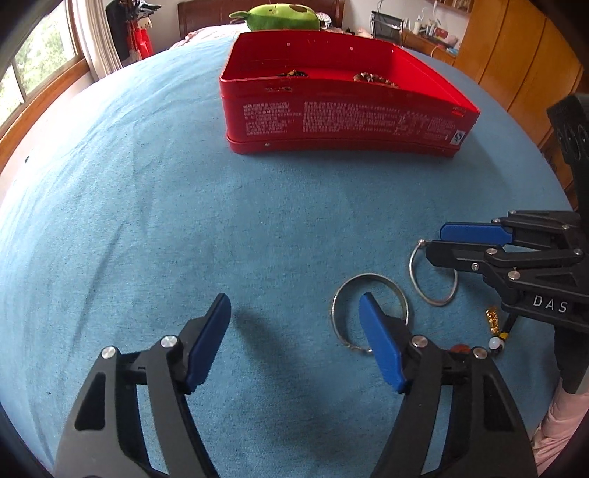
Tell me the distance from the viewpoint to the red tin @ (331, 128). Answer in a sentence. The red tin @ (331, 128) is at a depth of 164 mm.
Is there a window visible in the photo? Yes, a window is visible at the upper left.
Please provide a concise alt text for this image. A black gripper with blue pads reaches over a blue cloth surface holding ring-shaped items and an open red container.
Distance, the point @ (184, 220) to the red tin @ (331, 128)? Answer in a sentence. Going straight from the point @ (184, 220) to the red tin @ (331, 128) covers 133 mm.
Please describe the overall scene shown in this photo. The photo shows a blue cloth-covered surface with an open red container and a few ring-shaped items resting on it. Black gripper fingers with blue pads extend into the foreground, and another black device with blue pads reaches in from the right. A window, wooden panels and assorted household items are visible in the background.
Camera distance of pixel (224, 256)? Answer in a sentence. Pixel (224, 256) has a depth from the camera of 137 mm.
